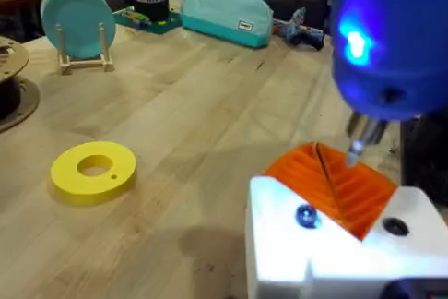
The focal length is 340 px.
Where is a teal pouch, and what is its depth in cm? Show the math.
Location: (225, 14)
Edge pixels: (181, 6), (272, 26)
Apparent span = √((272 − 181)² + (26 − 6)²) = 93 px
True span ≈ 22.4 cm
Distance from the camera = focal length × true span ÷ apparent span = 340 × 22.4 ÷ 93 = 81.9 cm
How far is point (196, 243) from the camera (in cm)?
32.9
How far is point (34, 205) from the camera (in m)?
0.343
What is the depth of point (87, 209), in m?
0.347
